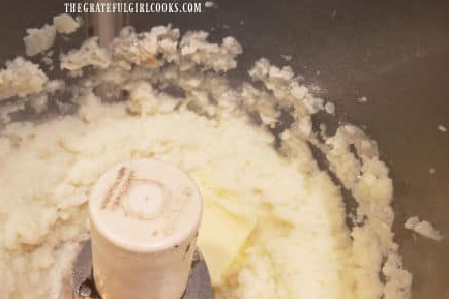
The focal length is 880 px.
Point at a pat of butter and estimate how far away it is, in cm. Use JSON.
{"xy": [221, 231], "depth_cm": 31.6}
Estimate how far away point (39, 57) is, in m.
0.323
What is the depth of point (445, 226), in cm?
27.5
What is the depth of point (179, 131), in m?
0.338
